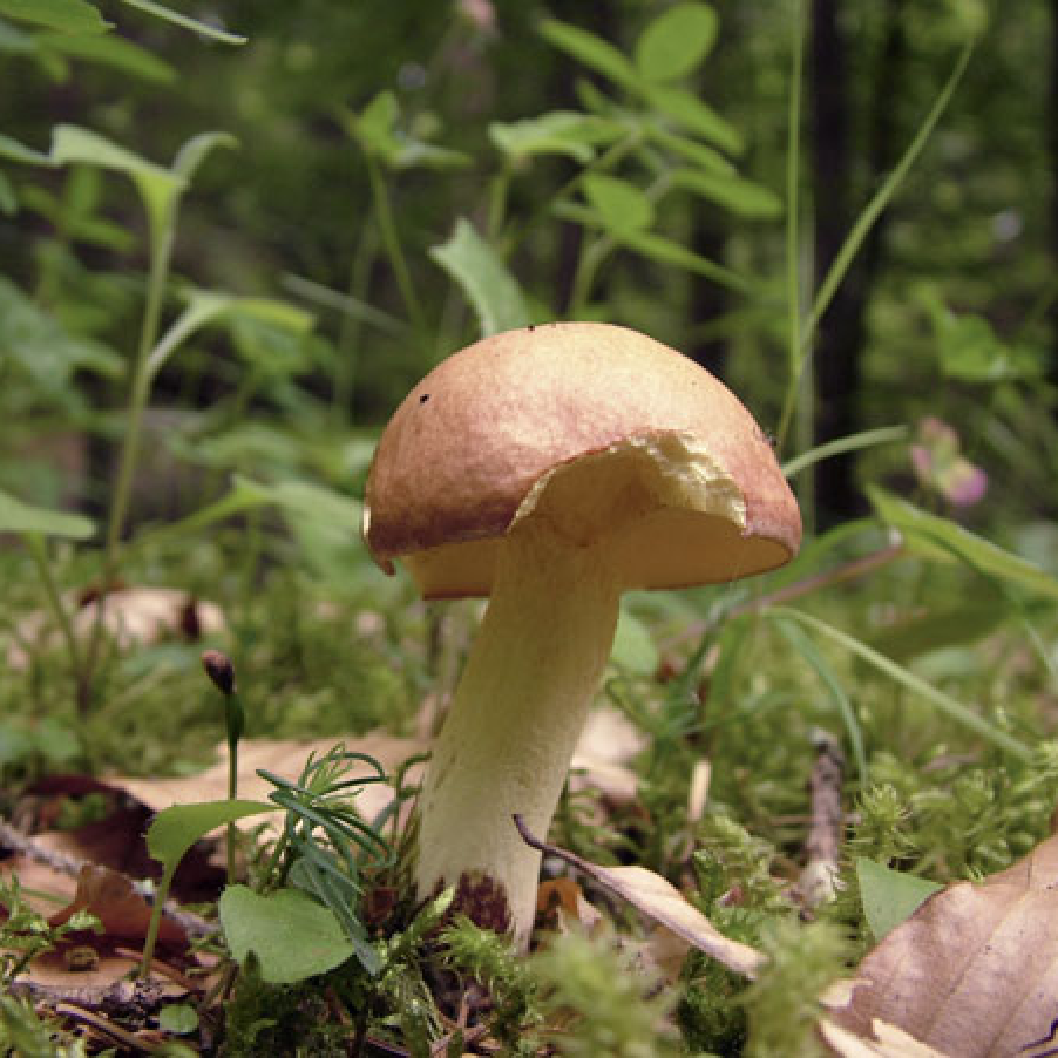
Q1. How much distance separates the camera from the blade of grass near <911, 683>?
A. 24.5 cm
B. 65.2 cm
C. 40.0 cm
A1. A.

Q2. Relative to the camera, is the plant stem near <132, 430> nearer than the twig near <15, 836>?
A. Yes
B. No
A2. B.

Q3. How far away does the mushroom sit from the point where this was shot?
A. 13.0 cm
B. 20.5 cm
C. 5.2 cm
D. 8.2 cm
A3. B.

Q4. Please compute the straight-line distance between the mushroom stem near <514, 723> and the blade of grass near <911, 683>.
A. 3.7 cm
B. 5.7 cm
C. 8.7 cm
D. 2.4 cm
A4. C.

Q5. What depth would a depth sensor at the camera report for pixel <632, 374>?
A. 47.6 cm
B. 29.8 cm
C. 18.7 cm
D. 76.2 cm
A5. C.

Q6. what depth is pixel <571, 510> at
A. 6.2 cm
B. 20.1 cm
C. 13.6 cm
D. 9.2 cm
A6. B.

